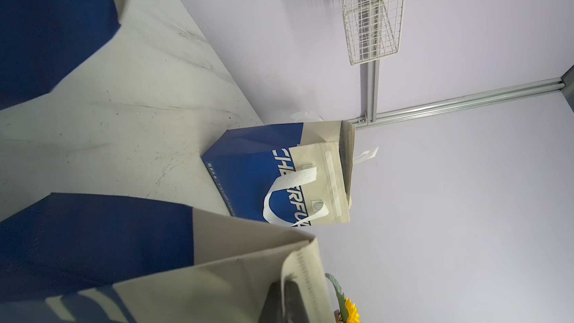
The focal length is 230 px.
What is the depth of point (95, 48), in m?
0.126
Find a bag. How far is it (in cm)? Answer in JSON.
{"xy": [281, 169], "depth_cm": 42.9}
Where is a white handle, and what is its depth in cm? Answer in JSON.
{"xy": [301, 177], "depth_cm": 41.2}
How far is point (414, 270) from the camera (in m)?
0.678
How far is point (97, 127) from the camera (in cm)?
27.9
